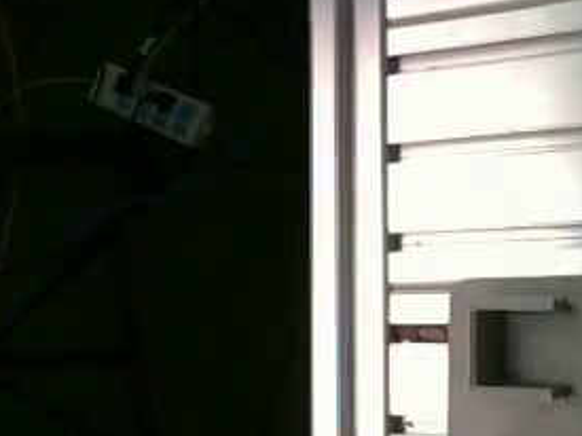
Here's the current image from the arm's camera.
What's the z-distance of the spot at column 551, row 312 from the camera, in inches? 11.7 in
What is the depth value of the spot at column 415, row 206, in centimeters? 32.4 cm
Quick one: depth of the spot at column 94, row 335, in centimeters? 130.2 cm
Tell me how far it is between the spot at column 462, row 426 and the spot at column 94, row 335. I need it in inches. 42.3 in
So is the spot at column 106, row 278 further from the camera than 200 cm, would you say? No
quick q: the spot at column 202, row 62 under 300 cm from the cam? Yes
